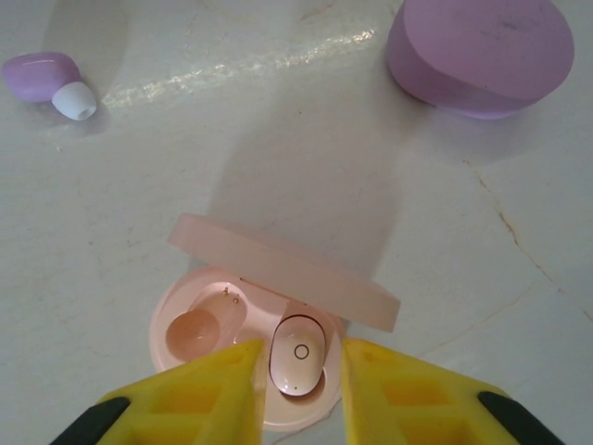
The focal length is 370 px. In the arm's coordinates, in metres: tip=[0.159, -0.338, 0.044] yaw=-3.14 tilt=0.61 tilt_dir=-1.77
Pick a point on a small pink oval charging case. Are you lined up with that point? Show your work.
Small pink oval charging case: at (278, 269)
Where the gripper would land if lowered vertically: (299, 352)
Gap right in the image ≈ -0.008 m
Gap up in the image ≈ 0.022 m
Image right, in the arm's axes = (cos(yaw), sin(yaw)) = (cos(-3.14), sin(-3.14)) = (-1.000, -0.002)
Image up, in the arm's axes = (-sin(yaw), cos(yaw)) = (0.002, -1.000)
Move = gap right × image right + gap up × image up = -0.008 × (-1.000, -0.002) + 0.022 × (0.002, -1.000) = (0.008, -0.022) m
New position = tip + move = (0.159, -0.338) + (0.008, -0.022) = (0.167, -0.360) m
Length of the move = √(0.008² + (-0.022)²) = 0.023 m
Lined up (within 0.02 m)? 0.023 ≥ 0.02, so no
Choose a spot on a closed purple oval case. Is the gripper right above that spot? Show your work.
Closed purple oval case: at (482, 51)
Where the gripper would land if lowered vertically: (299, 352)
Gap right in the image ≈ 0.058 m
Gap up in the image ≈ 0.090 m
Image right, in the arm's axes = (cos(yaw), sin(yaw)) = (cos(-3.14), sin(-3.14)) = (-1.000, -0.002)
Image up, in the arm's axes = (-sin(yaw), cos(yaw)) = (0.002, -1.000)
Move = gap right × image right + gap up × image up = 0.058 × (-1.000, -0.002) + 0.090 × (0.002, -1.000) = (-0.058, -0.090) m
New position = tip + move = (0.159, -0.338) + (-0.058, -0.090) = (0.101, -0.428) m
Length of the move = √((-0.058)² + (-0.090)²) = 0.107 m
Lined up (within 0.02 m)? 0.107 ≥ 0.02, so no
